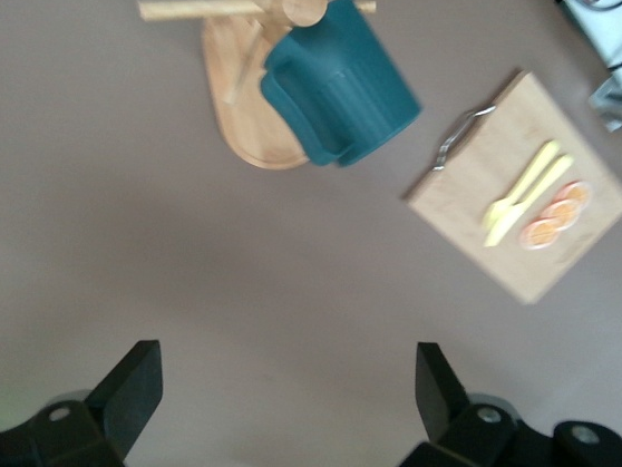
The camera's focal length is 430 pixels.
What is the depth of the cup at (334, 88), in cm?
28.5
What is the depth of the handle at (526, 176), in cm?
60.2
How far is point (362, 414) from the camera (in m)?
0.776
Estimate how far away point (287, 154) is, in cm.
54.7
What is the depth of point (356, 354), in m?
0.718
